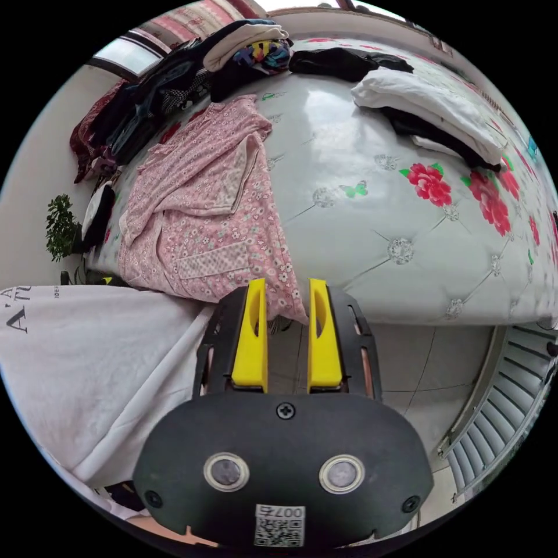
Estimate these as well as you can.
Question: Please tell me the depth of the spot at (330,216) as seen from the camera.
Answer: 7.3 inches

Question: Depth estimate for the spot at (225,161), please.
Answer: 9.5 inches

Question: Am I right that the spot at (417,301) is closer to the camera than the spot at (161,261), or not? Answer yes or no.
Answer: yes

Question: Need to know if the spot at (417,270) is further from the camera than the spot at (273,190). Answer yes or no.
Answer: no

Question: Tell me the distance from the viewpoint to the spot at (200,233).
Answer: 9.4 inches

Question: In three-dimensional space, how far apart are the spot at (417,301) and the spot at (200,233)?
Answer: 12.7 inches

